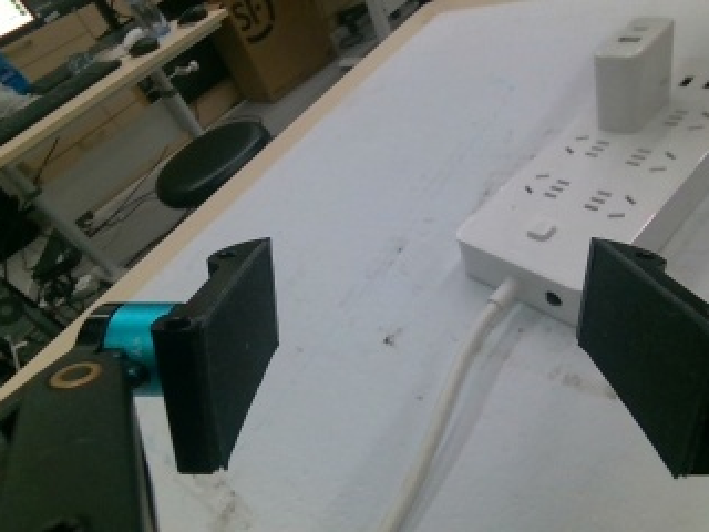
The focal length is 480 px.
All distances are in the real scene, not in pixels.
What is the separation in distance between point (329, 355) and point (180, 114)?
1.713 metres

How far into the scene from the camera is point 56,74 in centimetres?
147.6

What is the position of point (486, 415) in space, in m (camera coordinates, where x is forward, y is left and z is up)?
(0.222, -0.062, -0.070)

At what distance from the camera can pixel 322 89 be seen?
2.392 meters

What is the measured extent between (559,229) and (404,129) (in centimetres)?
23.5

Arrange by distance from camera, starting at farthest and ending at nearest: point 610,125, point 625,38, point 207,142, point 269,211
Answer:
point 207,142 → point 269,211 → point 610,125 → point 625,38

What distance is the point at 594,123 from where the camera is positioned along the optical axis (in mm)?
299

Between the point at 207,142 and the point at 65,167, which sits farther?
the point at 65,167

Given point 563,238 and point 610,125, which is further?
point 610,125

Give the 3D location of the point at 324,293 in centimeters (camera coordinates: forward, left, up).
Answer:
(32.6, 1.9, -1.9)

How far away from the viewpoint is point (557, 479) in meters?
0.191

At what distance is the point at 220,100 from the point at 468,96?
239.0 cm

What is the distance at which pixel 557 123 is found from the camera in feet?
1.198

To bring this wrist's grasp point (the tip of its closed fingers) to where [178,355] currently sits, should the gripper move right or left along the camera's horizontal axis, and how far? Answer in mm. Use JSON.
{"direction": "left", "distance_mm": 44}

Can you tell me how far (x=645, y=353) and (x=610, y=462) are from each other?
131mm

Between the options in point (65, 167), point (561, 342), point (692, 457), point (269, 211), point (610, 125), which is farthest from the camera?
point (65, 167)

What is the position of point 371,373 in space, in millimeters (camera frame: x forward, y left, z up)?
(265, -10, -59)

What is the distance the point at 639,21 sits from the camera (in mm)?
271

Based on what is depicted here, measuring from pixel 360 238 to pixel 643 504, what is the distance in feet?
0.775

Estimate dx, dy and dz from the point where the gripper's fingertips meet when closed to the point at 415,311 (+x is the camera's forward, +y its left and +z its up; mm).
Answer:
(172, -19, -20)

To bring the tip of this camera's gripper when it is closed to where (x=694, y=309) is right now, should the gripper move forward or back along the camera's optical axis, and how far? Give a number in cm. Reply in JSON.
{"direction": "back", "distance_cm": 4.0}

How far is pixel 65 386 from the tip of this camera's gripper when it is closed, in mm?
73

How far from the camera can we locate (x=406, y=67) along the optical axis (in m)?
0.550

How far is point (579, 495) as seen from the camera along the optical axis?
0.184 meters

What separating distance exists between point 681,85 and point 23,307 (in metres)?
1.645

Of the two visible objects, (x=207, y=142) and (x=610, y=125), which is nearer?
(x=610, y=125)

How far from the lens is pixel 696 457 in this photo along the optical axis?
7.2cm
